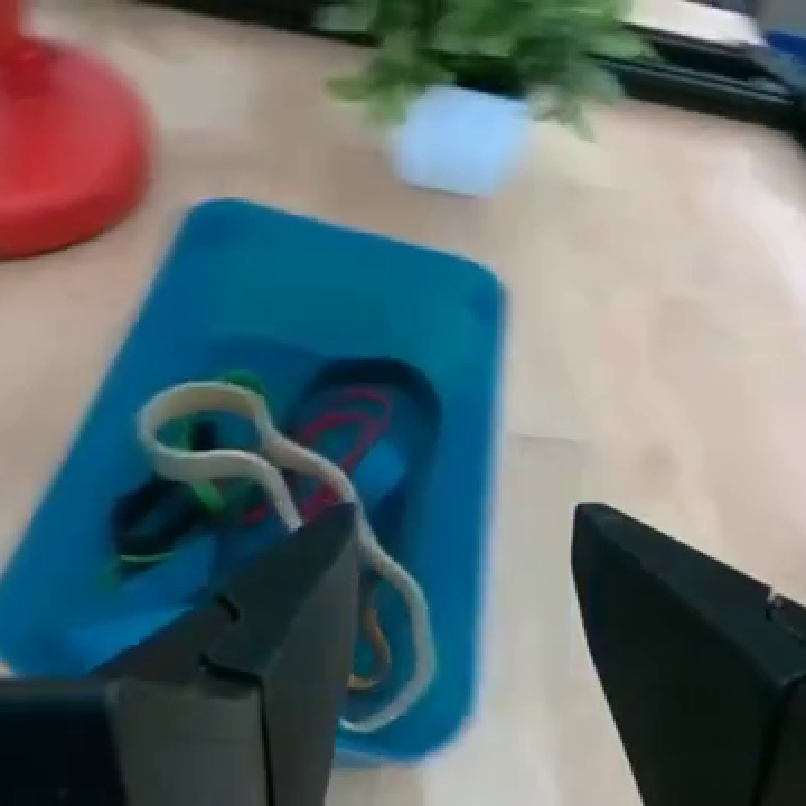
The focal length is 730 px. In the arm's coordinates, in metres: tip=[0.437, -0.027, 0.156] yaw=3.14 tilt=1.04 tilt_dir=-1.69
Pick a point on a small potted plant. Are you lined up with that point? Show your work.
Small potted plant: pixel (482, 66)
Spot straight below the gripper: (360, 721)
Offset right in the image ~ 0.044 m
Offset up in the image ~ 0.285 m
Image right, in the arm's axes = (cos(yaw), sin(yaw)) = (cos(3.14), sin(3.14)) = (-1.000, 0.002)
Image up, in the arm's axes = (-sin(yaw), cos(yaw)) = (-0.002, -1.000)
Move = offset right * image right + offset up * image up = 0.044 * (-1.000, 0.002) + 0.285 * (-0.002, -1.000) = (-0.045, -0.285) m
New position = tip + move = (0.437, -0.027) + (-0.045, -0.285) = (0.392, -0.312) m
Distance to move = sqrt((-0.045)**2 + (-0.285)**2) = 0.289 m
Lined up (within 0.02 m)? 0.289 >= 0.02, so no
